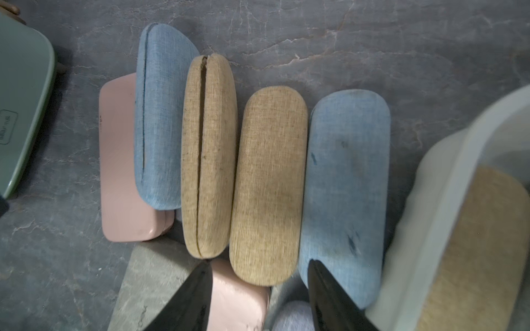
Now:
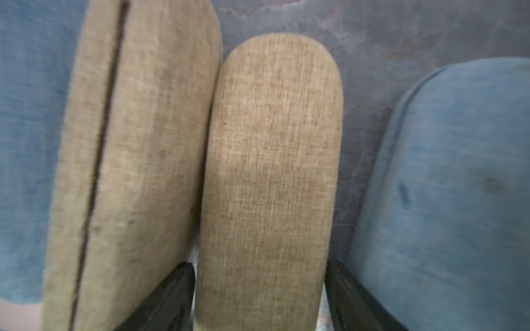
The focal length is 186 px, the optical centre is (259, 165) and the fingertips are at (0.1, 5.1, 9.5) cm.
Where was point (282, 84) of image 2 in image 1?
[276, 108]
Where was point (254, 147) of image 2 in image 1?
[263, 138]
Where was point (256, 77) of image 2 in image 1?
[264, 106]
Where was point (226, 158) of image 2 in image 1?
[249, 143]
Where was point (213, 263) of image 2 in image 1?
[242, 197]
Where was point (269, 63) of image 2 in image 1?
[270, 99]
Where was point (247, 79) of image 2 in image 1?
[259, 107]
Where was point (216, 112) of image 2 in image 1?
[244, 122]
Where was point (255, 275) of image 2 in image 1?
[264, 203]
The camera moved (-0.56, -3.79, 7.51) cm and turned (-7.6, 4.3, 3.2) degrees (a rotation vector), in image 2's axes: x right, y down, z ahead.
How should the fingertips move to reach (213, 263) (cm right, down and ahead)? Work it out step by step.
Same point in image 1: (242, 197)
Lens distortion: small
Without the rotation = (242, 197) rotated by (7.6, -4.3, -3.2) degrees = (229, 173)
Parallax in y = 173 - 263 = -90 px
Pixels from centre = 173 - 165 = 8 px
Depth = (focal length · move down - pixels from centre · move ahead) / parallax = (186 · (-3.79) - 8 · 7.51) / (-90) = (-704.94 - 60.08) / (-90) = -765.02 / (-90) = 8.5 cm
Right of the camera ≈ -2.1 cm
Down from the camera ≈ 4.2 cm
Offset = (right, down, depth) - fingertips = (-2.1, 4.2, 8.5) - (0.1, 5.1, 9.5) = (-2.2, -0.9, -1.0) cm
Is that point where the fingertips would close? maybe
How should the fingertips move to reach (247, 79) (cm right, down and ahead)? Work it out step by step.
Same point in image 1: (259, 107)
Lens distortion: small
Without the rotation = (259, 107) rotated by (7.6, -4.3, -3.2) degrees = (240, 79)
Parallax in x = 240 - 247 = -7 px, too small to triangulate
Estimated depth ≈ 7.8 cm
Right of the camera ≈ -0.5 cm
Down from the camera ≈ -3.3 cm
Offset = (right, down, depth) - fingertips = (-0.5, -3.3, 7.8) - (0.1, 5.1, 9.5) = (-0.6, -8.4, -1.7) cm
Is that point where the fingertips would close? no
